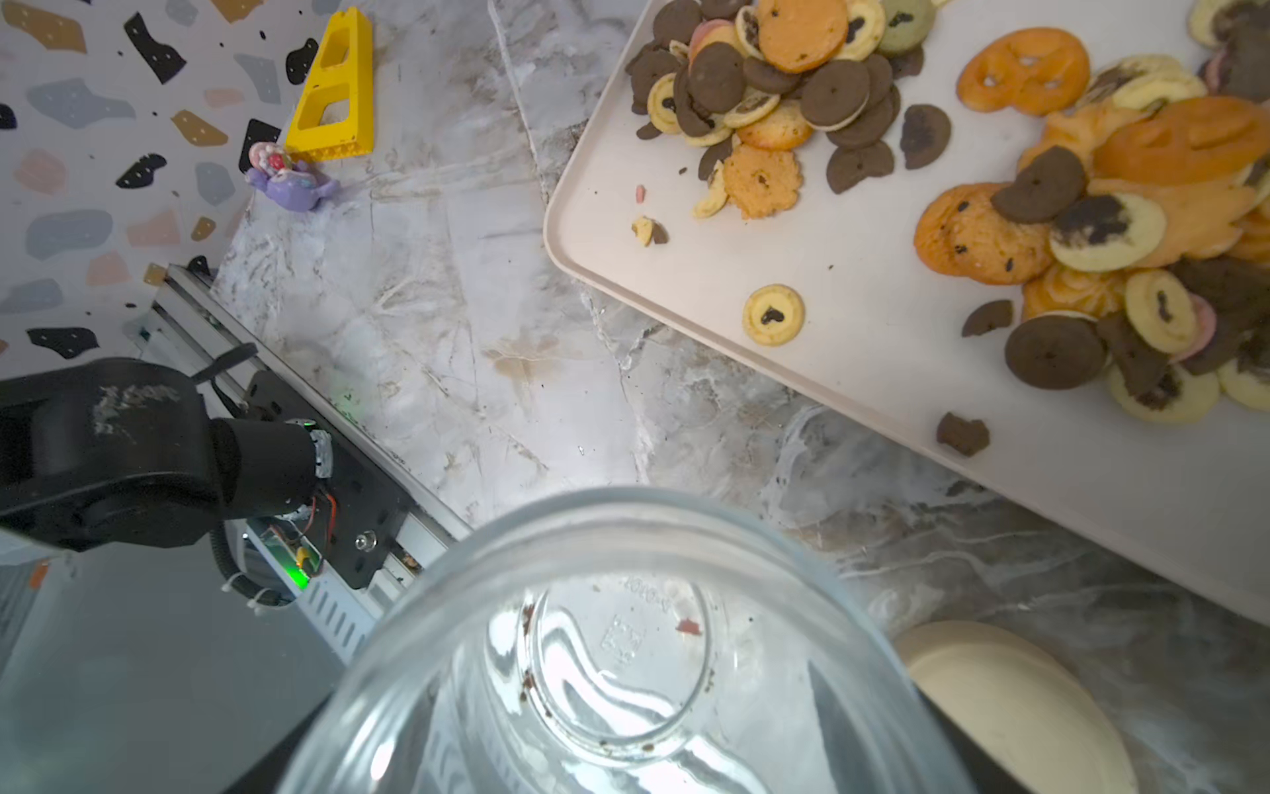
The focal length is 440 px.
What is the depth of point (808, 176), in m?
0.240
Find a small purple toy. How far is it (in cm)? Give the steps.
Location: (280, 177)
Endpoints: (248, 156), (319, 200)
Apparent size = sqrt((319 - 248)^2 + (200 - 156)^2) = 84 px
Physical size: about 6.6 cm
Distance = focal length * physical size / apparent size = 440 * 6.6 / 84 = 34.6 cm
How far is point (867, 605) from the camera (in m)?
0.206
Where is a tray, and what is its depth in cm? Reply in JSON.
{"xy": [1153, 489], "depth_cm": 17.5}
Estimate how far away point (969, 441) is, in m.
0.195
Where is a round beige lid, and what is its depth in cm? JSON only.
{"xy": [999, 685], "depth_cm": 17.2}
